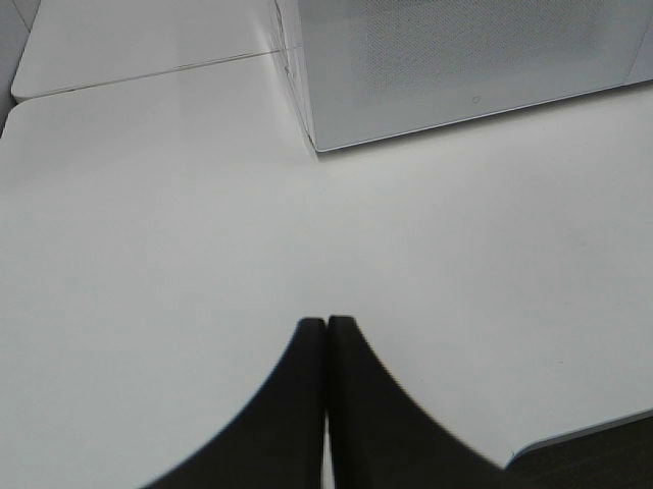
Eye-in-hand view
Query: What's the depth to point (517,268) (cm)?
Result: 42.9 cm.
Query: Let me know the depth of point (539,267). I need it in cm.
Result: 42.8 cm.
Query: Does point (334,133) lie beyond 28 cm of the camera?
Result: Yes.
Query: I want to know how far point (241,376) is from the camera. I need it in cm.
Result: 38.7 cm.
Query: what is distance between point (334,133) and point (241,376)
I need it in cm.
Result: 25.4 cm.
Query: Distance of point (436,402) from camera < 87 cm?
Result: Yes.
